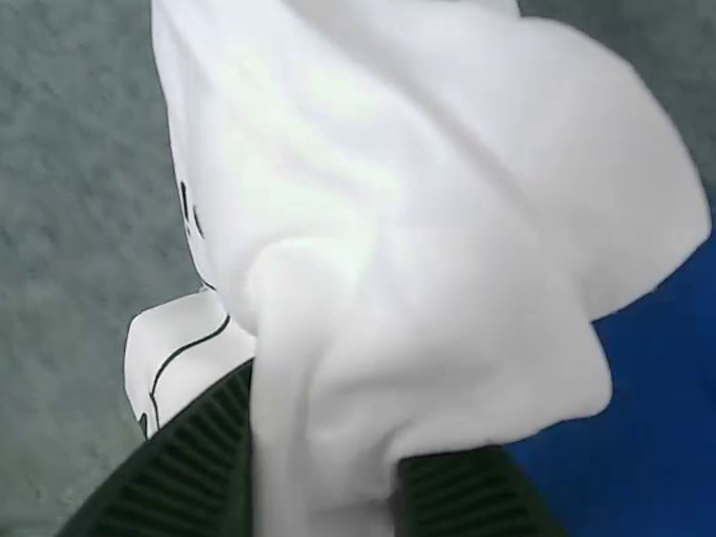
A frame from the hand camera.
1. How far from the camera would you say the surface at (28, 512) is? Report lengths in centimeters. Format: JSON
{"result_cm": 28.9}
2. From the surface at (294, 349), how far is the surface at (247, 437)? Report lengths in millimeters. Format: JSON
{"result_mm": 17}
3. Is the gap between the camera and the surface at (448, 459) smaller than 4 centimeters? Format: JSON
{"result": false}
